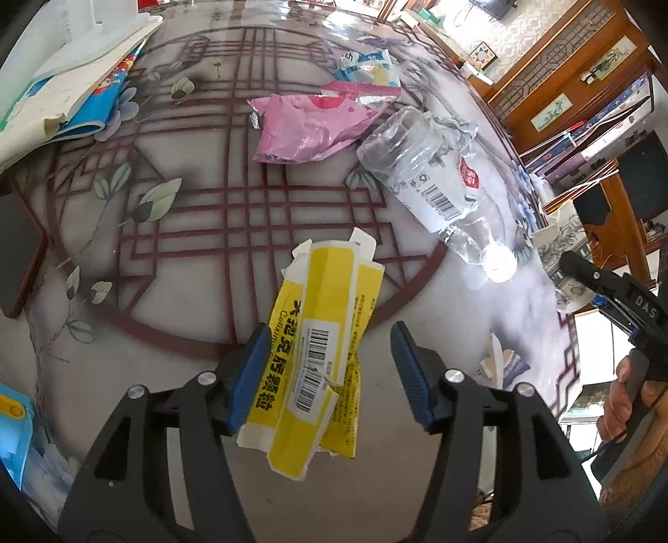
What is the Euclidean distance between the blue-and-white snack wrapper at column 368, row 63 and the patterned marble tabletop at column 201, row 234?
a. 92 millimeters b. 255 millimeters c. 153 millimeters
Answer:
b. 255 millimeters
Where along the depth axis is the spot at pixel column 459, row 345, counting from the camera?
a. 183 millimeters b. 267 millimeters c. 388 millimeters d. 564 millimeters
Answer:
a. 183 millimeters
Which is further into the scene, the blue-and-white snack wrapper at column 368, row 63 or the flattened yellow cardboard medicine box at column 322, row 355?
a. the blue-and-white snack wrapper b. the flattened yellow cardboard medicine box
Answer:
a. the blue-and-white snack wrapper
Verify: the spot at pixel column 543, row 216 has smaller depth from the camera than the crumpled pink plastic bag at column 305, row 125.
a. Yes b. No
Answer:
b. No
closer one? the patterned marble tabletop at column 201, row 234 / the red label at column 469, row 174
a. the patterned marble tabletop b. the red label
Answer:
a. the patterned marble tabletop
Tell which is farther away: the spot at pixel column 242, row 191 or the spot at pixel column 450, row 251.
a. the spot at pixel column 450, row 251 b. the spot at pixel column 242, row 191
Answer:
a. the spot at pixel column 450, row 251
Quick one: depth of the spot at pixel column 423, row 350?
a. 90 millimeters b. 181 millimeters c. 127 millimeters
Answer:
a. 90 millimeters
